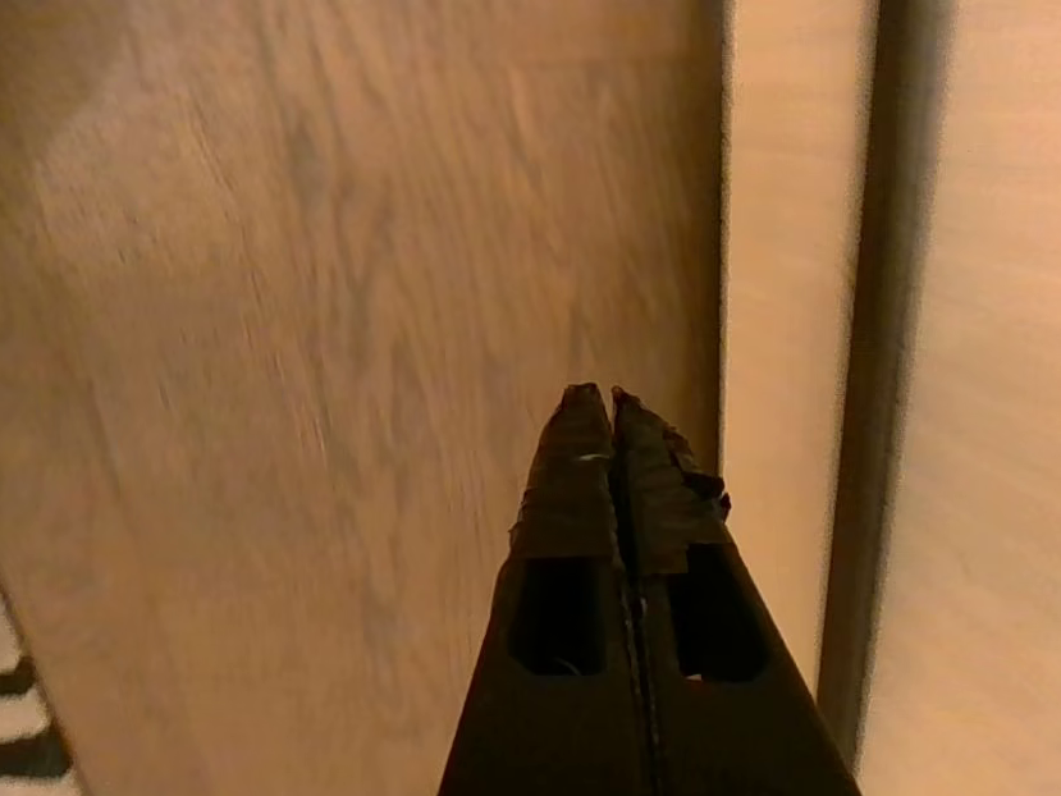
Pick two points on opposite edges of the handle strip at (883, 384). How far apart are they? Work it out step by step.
True size ~ 2.4 cm
Opposite edges: (845, 381), (906, 386)
Size in the image = sqrt((906 - 845)**2 + (386 - 381)**2) = 61 px
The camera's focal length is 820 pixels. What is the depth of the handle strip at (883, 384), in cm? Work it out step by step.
Distance = focal length * true size / size in the image = 820 * 2.4 / 61 = 32.3 cm
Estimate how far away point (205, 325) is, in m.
0.491
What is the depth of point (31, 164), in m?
0.437
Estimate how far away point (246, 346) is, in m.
0.502
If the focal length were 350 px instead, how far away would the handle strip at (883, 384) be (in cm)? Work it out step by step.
Distance = focal length * true size / size in the image = 350 * 2.4 / 61 = 13.8 cm
